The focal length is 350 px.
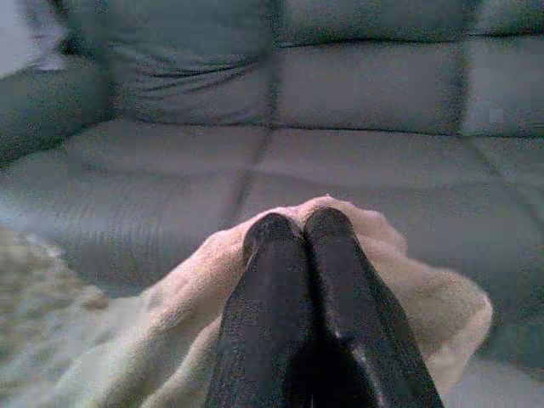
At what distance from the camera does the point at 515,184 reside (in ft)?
2.406

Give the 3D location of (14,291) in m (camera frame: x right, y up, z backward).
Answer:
(-0.113, -0.040, -0.149)

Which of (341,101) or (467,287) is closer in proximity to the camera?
(467,287)

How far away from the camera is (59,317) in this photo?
5.47 inches

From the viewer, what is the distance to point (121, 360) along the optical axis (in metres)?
0.094

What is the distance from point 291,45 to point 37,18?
0.763 m

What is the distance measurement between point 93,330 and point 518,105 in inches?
44.28

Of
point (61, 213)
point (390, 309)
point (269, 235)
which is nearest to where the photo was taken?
point (390, 309)

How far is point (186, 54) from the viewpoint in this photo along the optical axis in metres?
0.990

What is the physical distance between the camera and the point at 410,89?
961mm

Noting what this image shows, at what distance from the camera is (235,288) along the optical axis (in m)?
0.073

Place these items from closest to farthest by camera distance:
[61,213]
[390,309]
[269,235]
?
1. [390,309]
2. [269,235]
3. [61,213]

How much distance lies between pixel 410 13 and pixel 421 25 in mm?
48

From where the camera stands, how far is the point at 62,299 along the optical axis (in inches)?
5.73

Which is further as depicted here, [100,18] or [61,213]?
[100,18]

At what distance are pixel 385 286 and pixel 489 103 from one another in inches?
42.63

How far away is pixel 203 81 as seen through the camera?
1015 mm

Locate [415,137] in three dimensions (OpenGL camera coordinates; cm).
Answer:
(39.9, 17.3, -94.9)

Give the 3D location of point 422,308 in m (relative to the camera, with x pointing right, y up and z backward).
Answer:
(0.043, -0.031, -0.096)

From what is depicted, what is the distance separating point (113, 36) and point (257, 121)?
1.636ft

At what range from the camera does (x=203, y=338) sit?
9.1cm

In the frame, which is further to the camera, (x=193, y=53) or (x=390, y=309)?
(x=193, y=53)

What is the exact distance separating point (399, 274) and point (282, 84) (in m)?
1.003
